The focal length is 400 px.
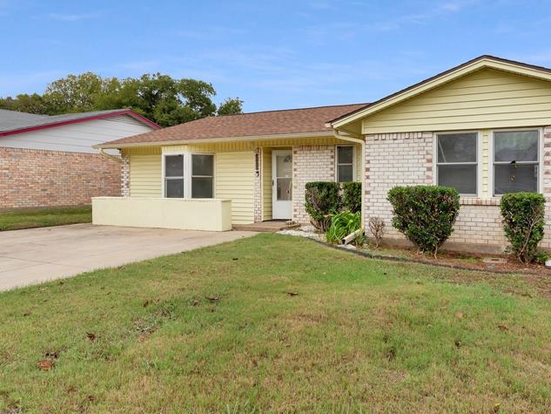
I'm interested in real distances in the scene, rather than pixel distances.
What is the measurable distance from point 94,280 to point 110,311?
171cm

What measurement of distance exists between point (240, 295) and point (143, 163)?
1212 cm

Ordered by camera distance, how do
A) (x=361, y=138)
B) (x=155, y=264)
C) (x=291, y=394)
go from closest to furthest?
(x=291, y=394), (x=155, y=264), (x=361, y=138)

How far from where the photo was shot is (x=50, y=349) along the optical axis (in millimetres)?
3768

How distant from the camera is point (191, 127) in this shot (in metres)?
15.9

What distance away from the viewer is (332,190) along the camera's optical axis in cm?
1111

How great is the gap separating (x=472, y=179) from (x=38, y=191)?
1774cm

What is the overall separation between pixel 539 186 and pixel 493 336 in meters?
4.99

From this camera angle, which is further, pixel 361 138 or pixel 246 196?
pixel 246 196

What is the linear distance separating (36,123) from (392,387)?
823 inches

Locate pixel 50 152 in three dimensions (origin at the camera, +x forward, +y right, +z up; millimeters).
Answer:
(19200, -9534, 2444)

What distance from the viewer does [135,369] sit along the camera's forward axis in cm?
327

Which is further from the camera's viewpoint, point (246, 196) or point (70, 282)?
point (246, 196)

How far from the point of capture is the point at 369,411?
2.47 metres

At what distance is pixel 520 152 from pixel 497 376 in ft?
19.6

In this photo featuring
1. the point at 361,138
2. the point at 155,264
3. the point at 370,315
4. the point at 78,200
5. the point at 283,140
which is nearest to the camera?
the point at 370,315

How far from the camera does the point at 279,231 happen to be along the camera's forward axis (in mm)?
11430

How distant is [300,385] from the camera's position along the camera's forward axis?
2.84 m

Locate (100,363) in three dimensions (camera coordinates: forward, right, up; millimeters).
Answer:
(3441, -1306, -1187)

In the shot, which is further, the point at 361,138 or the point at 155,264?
the point at 361,138

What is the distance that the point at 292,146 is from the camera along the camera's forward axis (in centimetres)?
1266

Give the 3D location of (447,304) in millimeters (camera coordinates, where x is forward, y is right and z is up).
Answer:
(4342, 1943, -1096)

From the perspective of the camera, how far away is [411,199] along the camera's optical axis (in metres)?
7.75
